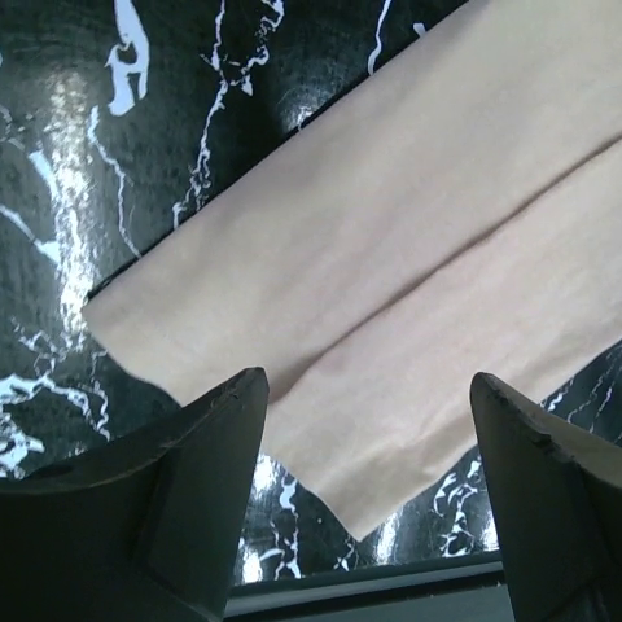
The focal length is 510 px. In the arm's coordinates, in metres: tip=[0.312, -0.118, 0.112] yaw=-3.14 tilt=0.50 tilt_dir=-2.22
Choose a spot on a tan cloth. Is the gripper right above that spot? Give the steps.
Tan cloth: pixel (323, 245)
Going straight down, the gripper lands at: (302, 263)
Offset right in the picture ≈ 0.010 m
Offset up in the picture ≈ 0.008 m
Picture right, in the arm's axes = (cos(yaw), sin(yaw)) = (cos(-3.14), sin(-3.14)) = (-1.000, -0.002)
Picture up, in the arm's axes = (-sin(yaw), cos(yaw)) = (0.002, -1.000)
Move = offset right × picture right + offset up × picture up = 0.010 × (-1.000, -0.002) + 0.008 × (0.002, -1.000) = (-0.010, -0.008) m
Target = tip + move = (0.312, -0.118) + (-0.010, -0.008) = (0.302, -0.126) m
Length of the move = √((-0.010)² + (-0.008)²) = 0.013 m
Lined up (within 0.02 m)? 0.013 < 0.02, so yes
